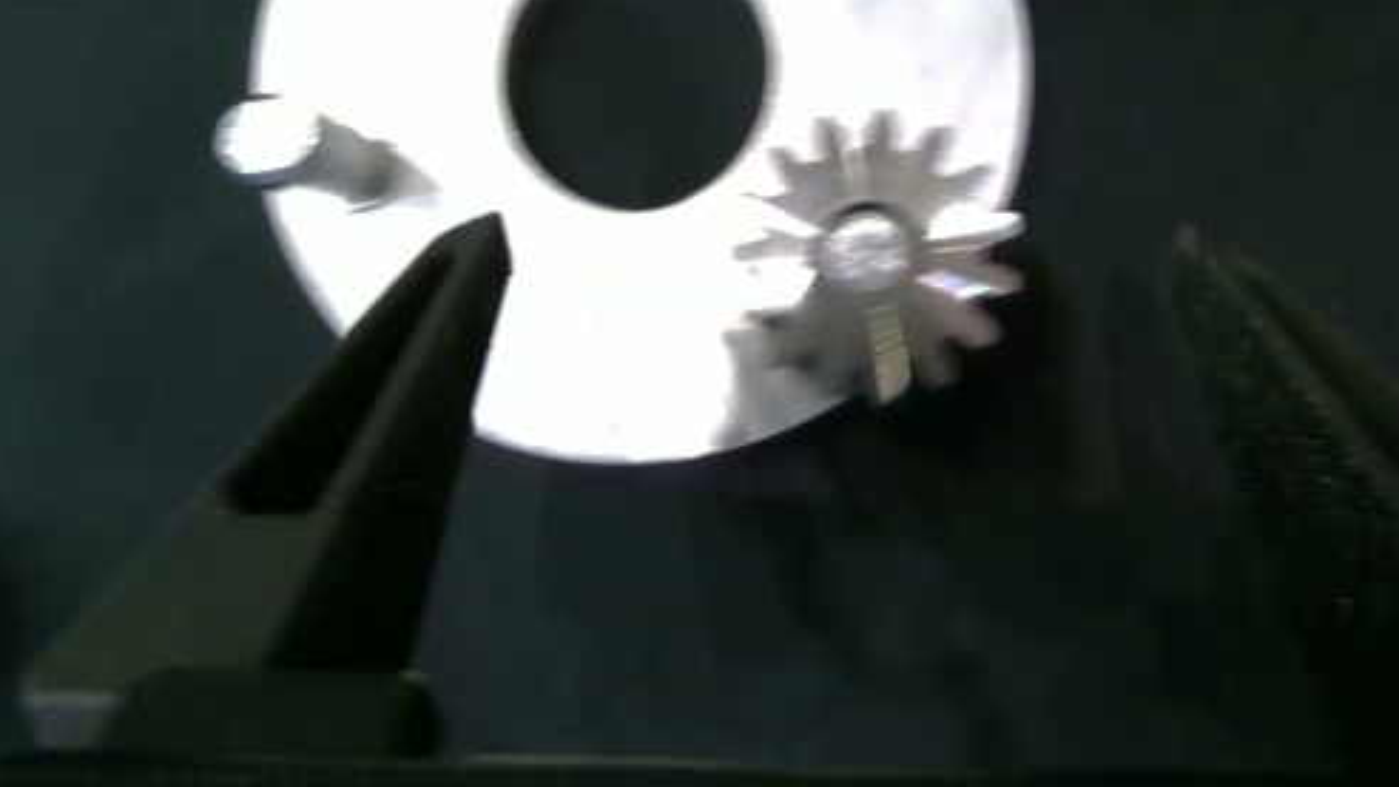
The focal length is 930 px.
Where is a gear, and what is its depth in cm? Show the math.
Location: (880, 223)
Edges: (769, 213), (989, 298)
Size in the image = √((989 − 769)² + (298 − 213)²) = 236 px
True size ≈ 3.2 cm
Depth = focal length × true size ÷ size in the image = 930 × 3.2 ÷ 236 = 12.6 cm
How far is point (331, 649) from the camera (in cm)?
7.4
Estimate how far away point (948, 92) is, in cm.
15.8
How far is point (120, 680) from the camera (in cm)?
6.4
